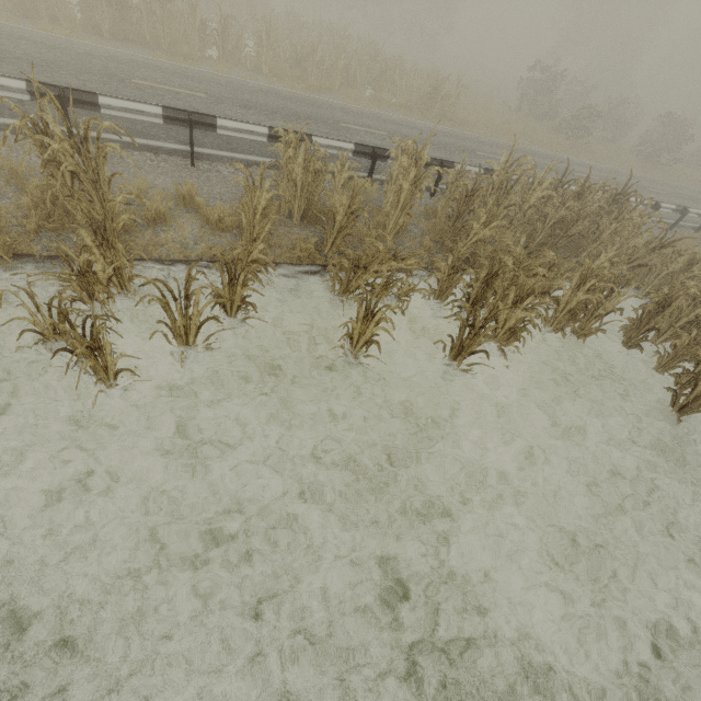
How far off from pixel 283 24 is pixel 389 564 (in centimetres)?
2948

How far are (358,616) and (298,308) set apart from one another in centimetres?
444

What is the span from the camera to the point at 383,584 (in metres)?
3.68

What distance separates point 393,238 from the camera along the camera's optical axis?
7469 mm

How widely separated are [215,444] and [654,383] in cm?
828

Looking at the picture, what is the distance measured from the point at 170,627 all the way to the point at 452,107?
23.0 m

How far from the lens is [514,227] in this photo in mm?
8781

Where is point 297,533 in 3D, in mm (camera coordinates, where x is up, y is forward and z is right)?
(-1987, 3797, -575)

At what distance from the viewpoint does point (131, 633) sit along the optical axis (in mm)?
2947

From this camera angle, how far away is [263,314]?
593cm

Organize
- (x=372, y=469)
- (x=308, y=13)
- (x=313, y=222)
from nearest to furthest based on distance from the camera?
(x=372, y=469) → (x=313, y=222) → (x=308, y=13)

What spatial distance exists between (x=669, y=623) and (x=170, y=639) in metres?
5.33

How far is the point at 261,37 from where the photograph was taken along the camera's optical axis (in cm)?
1509

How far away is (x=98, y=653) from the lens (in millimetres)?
2820

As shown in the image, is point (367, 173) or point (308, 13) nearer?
point (367, 173)

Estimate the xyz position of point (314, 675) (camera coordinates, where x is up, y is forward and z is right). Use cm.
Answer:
(-284, 306, -31)

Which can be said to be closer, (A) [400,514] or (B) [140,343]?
(A) [400,514]

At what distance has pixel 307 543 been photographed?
376cm

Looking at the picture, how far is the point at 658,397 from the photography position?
6805mm

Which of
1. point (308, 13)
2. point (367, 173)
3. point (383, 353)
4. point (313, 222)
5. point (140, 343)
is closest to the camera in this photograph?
point (140, 343)

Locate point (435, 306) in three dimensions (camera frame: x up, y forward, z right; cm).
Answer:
(86, 680, 165)

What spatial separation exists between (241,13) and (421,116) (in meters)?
13.5
